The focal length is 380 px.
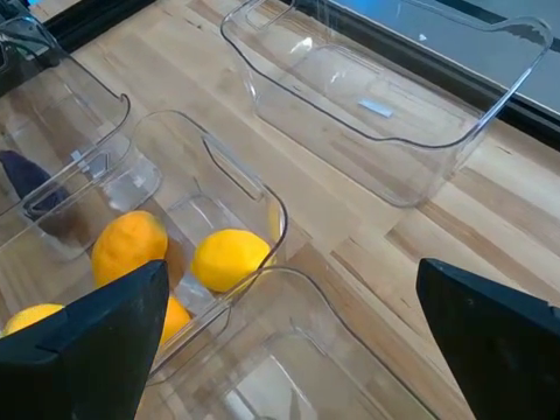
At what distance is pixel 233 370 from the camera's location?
311mm

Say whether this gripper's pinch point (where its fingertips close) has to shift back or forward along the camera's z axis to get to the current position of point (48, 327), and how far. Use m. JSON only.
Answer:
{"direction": "back", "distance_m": 0.044}

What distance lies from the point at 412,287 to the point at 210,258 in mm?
173

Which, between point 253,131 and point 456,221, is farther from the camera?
point 253,131

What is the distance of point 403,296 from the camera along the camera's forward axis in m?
0.326

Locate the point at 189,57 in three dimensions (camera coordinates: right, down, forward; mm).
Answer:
(-125, -210, 518)

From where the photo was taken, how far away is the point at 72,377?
2.37 inches

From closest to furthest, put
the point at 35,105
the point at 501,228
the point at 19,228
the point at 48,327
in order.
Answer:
the point at 48,327 < the point at 19,228 < the point at 501,228 < the point at 35,105

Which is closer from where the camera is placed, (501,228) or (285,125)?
(501,228)

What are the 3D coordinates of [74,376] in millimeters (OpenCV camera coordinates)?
(-34, 27, 61)

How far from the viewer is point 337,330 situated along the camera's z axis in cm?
31.8

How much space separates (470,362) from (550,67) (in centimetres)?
189.4

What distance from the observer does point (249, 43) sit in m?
0.514

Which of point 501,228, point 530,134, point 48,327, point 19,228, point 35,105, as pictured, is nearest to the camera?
point 48,327

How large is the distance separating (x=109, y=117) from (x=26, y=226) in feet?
0.709

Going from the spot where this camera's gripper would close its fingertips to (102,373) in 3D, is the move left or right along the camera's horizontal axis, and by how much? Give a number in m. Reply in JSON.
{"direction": "left", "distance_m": 0.039}

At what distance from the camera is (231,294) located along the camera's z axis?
0.240m

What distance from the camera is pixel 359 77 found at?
45.5 centimetres

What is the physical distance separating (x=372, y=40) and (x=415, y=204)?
0.229m

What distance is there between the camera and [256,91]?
467 mm

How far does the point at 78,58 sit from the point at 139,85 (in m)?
0.135

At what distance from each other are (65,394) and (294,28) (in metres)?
0.534

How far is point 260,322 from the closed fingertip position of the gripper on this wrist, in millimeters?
234

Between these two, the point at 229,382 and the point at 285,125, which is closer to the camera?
the point at 229,382

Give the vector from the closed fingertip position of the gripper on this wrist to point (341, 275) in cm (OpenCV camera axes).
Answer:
(4.8, 4.0, 23.2)

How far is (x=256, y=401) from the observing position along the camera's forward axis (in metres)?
0.298

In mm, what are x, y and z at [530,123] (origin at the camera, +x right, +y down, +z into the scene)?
(247, -86, 383)
